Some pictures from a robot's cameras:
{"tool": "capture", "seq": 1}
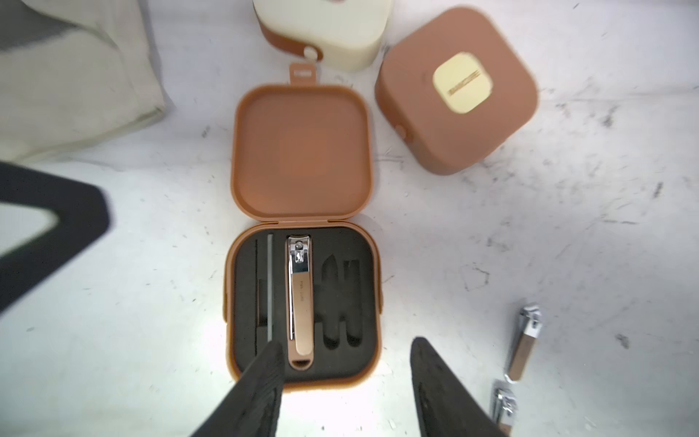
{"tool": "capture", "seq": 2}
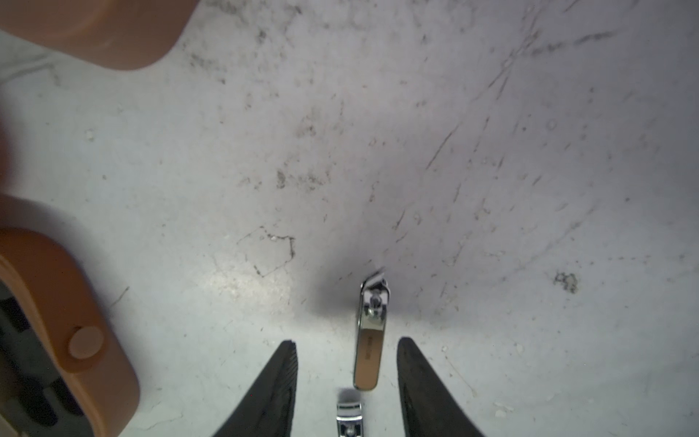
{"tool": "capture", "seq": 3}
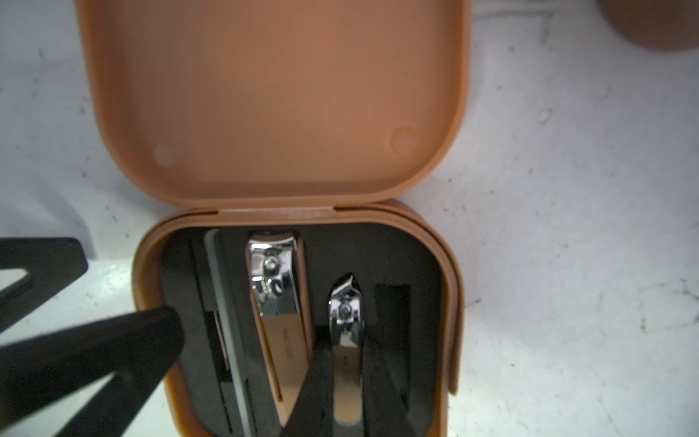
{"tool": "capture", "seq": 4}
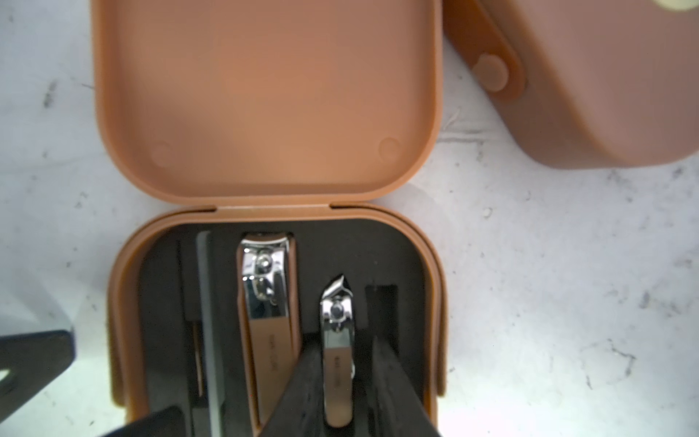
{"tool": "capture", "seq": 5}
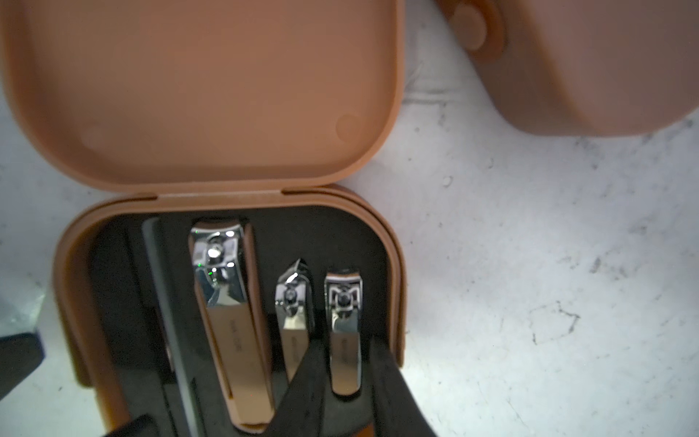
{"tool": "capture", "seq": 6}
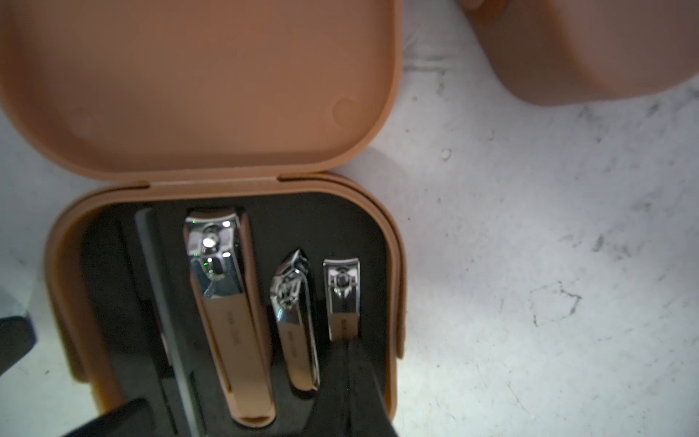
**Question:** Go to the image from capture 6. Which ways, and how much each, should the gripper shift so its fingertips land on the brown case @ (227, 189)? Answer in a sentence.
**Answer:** 0.035 m to the left, 0.062 m up and 0.003 m forward to get there.

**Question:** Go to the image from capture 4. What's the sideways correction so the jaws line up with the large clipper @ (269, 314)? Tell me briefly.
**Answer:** Best guess: 0.025 m to the left.

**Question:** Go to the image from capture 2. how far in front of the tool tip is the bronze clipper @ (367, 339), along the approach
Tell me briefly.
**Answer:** 0.012 m in the pointing direction.

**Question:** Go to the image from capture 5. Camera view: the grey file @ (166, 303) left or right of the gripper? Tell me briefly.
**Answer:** left

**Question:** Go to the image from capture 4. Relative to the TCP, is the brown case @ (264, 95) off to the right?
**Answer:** No

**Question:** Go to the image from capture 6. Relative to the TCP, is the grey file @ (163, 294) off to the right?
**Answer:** No

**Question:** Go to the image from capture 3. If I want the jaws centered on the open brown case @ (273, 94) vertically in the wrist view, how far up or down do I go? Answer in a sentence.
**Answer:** That's 0.085 m up, gripper frame.

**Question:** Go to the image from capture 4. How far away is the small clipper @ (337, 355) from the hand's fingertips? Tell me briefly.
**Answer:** approx 0.010 m

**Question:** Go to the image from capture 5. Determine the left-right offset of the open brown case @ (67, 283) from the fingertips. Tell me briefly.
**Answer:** 0.086 m to the left, more or less.

